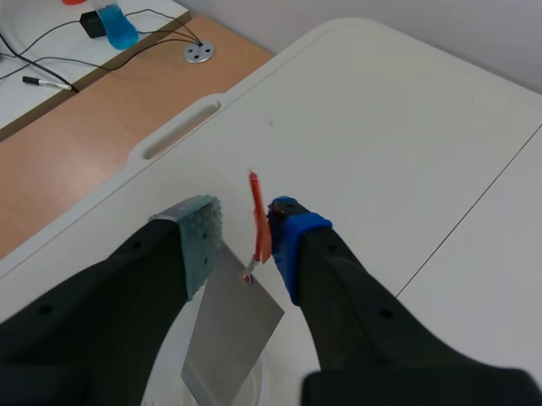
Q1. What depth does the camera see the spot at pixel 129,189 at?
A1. ~13.1 inches

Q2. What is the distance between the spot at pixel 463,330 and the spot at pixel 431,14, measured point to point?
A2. ~15.7 inches

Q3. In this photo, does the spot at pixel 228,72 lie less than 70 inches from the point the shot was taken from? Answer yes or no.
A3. yes

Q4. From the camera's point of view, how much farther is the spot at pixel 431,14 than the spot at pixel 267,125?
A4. ~3.1 inches

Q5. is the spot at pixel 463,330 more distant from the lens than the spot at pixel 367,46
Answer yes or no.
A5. no

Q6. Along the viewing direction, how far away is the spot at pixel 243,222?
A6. ~12.1 inches

